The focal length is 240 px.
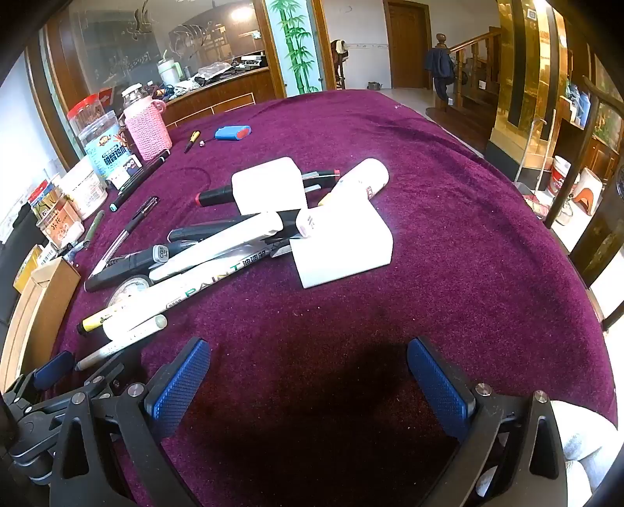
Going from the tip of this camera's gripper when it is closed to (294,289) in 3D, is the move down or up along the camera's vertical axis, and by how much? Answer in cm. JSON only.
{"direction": "up", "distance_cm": 2.4}

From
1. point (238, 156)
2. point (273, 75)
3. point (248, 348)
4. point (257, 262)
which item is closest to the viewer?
point (248, 348)

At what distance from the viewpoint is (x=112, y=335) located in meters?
0.112

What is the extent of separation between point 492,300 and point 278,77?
3.950 ft

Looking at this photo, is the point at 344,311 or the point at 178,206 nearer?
the point at 344,311

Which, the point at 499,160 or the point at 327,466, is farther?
the point at 499,160

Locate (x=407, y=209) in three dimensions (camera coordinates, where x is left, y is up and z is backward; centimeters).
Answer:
(-8.0, 4.8, -17.7)

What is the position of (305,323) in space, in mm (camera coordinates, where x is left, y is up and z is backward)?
(1, -30, -132)

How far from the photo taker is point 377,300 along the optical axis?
133mm

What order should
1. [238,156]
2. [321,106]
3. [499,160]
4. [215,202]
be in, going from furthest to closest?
[499,160] > [321,106] > [238,156] > [215,202]

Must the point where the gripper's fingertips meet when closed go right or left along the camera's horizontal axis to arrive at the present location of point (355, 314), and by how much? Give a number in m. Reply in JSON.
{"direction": "right", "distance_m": 0.025}

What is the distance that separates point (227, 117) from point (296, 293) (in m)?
0.537

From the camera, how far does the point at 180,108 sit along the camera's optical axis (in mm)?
840

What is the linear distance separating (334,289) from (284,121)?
36.7cm

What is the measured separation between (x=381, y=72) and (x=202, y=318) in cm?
484.2

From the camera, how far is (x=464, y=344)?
105 millimetres

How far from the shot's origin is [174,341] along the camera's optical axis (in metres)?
0.136

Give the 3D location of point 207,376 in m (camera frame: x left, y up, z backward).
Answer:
(0.058, -0.062, -0.119)

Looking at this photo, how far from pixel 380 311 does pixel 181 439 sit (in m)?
0.137

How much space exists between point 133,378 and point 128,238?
18.2cm

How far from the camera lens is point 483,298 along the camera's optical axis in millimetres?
118

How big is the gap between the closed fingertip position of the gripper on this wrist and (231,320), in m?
0.050

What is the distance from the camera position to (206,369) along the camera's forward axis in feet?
0.330

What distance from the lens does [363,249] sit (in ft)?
0.425

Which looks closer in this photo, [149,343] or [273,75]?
[149,343]

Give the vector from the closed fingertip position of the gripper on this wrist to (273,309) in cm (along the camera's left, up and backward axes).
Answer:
(2.1, 1.2, -1.1)

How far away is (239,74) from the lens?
802 mm
